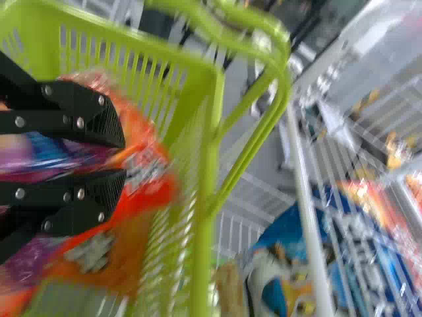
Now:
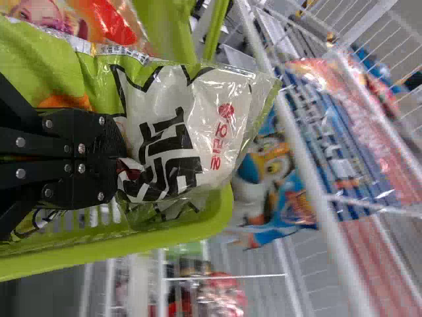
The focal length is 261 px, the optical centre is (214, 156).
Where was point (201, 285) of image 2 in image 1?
out of view
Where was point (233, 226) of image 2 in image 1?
out of view
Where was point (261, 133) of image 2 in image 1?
[297, 257]
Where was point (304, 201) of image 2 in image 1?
out of view
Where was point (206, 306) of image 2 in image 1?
out of view
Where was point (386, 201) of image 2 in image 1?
out of view
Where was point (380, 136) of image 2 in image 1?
out of view
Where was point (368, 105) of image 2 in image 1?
out of view
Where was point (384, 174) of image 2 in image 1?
out of view
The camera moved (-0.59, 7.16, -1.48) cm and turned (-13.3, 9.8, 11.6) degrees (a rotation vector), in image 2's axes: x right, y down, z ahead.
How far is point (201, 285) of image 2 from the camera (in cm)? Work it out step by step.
Match in image 1: out of view, so can't triangulate
Depth by eye ~ 46.4 cm
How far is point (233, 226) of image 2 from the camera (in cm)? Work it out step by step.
Match in image 1: out of view, so can't triangulate
Depth by eye ~ 41.3 cm
